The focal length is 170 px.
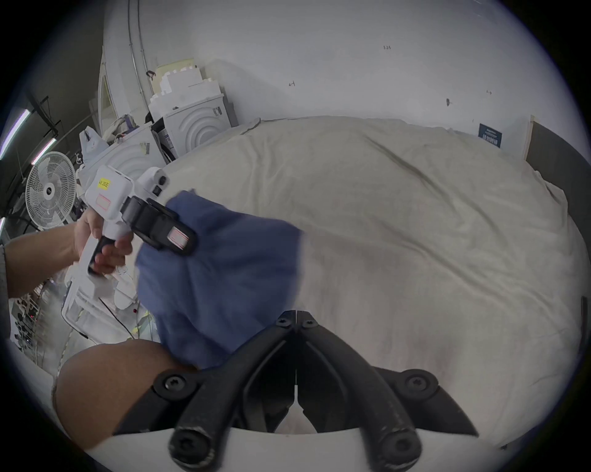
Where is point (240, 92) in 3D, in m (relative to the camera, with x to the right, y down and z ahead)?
(-0.458, -1.200, 1.092)

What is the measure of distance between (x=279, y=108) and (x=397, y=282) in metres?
1.370

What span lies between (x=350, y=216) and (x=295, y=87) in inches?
46.76

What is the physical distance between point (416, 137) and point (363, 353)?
2.182 feet

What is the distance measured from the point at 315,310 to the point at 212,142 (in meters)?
1.071

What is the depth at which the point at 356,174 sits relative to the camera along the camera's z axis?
32.0 centimetres

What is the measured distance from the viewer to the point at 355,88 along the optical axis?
0.750 meters

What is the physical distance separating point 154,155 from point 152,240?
1.079 meters

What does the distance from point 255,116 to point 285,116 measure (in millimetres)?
300

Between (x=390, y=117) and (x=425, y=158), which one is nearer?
(x=425, y=158)

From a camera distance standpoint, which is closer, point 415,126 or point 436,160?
point 436,160

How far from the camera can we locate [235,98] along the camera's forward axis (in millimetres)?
1156

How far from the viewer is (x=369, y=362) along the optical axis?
119 mm

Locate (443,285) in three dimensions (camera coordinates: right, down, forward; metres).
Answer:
(0.166, 0.056, 0.145)

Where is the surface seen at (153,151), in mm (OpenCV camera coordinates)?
(-902, -538, 779)

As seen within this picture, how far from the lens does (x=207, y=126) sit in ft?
3.467

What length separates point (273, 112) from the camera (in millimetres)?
1123

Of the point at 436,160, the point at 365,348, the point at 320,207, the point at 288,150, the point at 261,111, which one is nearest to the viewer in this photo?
the point at 365,348

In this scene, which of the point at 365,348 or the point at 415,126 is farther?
the point at 415,126

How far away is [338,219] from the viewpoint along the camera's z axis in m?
0.244

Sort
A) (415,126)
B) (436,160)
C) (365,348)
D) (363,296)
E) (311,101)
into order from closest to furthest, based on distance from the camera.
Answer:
(365,348)
(363,296)
(436,160)
(415,126)
(311,101)

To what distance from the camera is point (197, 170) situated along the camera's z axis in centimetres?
54.6

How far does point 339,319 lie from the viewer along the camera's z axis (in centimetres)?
15.3
